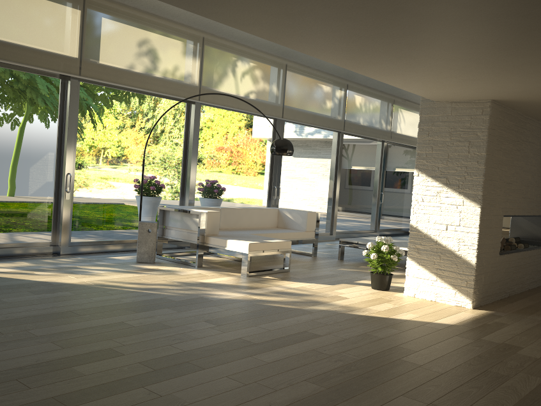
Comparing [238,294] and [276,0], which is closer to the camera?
[276,0]

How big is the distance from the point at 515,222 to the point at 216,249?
14.7 ft

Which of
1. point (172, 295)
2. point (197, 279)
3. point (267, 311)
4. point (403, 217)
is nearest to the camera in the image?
point (267, 311)

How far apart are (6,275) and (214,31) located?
4341mm

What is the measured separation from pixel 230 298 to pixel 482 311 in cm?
235

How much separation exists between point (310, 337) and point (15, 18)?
4.49 metres

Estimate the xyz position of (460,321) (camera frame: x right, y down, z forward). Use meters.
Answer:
(1.60, 0.99, 4.82)

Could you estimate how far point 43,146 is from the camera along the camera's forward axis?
253 inches

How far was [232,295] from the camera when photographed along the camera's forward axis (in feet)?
16.9

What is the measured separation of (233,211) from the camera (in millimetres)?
7655

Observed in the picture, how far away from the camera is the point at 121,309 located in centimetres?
430

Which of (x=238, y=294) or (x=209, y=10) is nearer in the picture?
(x=209, y=10)

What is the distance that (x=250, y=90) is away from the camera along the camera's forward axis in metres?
8.68

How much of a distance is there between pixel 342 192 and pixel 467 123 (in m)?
5.85

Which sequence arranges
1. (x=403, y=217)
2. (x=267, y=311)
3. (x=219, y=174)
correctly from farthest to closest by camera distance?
(x=403, y=217)
(x=219, y=174)
(x=267, y=311)

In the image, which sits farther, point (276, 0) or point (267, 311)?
point (267, 311)

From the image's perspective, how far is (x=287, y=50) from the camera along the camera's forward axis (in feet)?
28.4

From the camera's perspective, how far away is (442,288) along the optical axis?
18.2ft

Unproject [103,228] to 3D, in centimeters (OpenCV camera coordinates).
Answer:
(-210, 32, 703)

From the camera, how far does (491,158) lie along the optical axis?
541cm

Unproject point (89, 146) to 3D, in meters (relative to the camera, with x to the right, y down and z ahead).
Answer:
(-2.19, -0.68, 6.78)

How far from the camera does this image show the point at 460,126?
17.9 ft

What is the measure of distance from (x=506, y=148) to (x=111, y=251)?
4.72 metres
